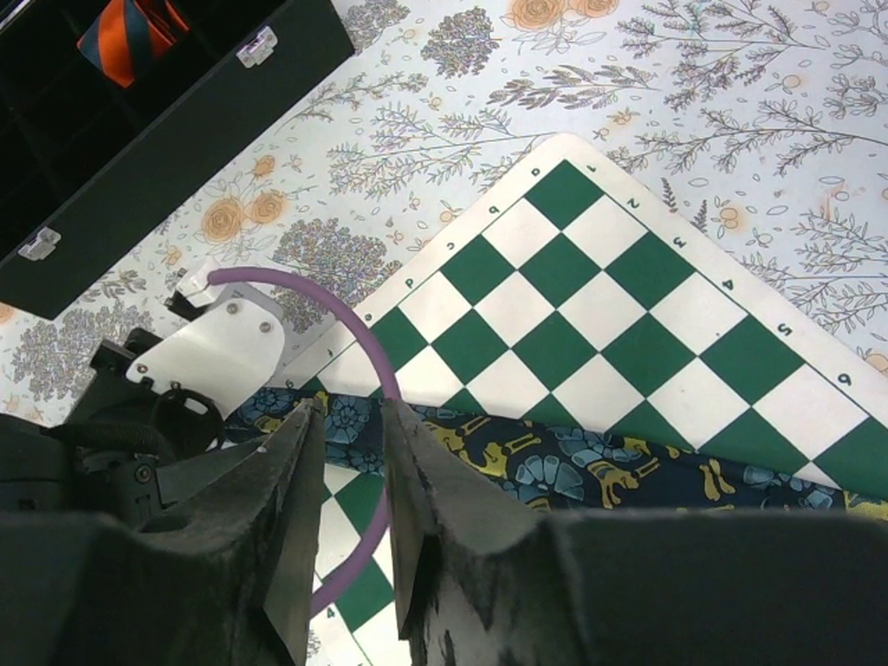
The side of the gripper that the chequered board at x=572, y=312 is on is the right.
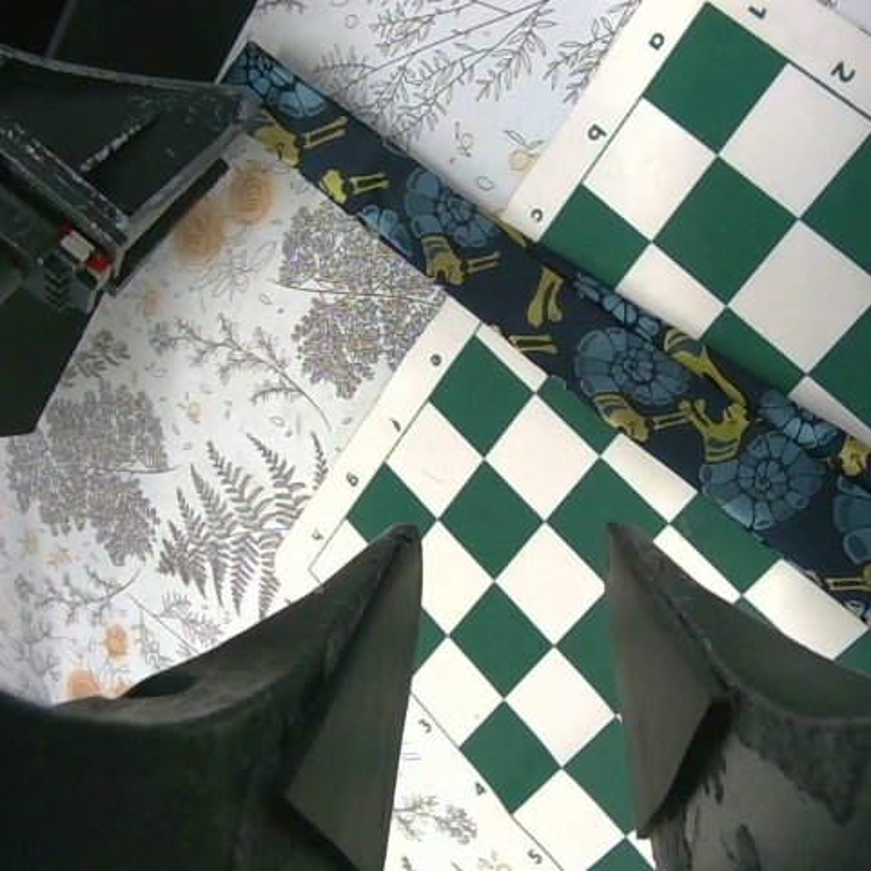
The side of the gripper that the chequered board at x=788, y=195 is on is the right.
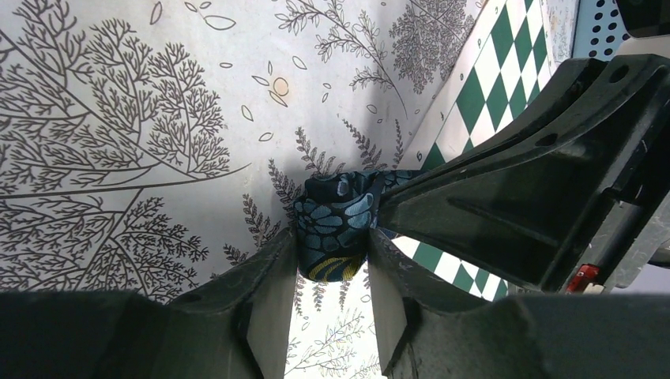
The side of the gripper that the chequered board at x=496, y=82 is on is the right.
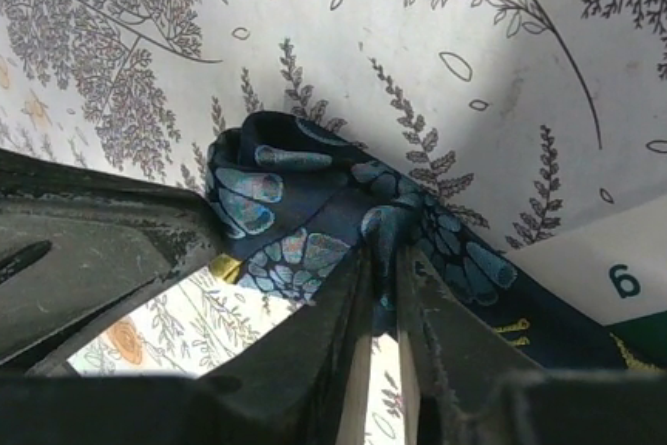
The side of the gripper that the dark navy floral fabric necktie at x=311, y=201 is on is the left.
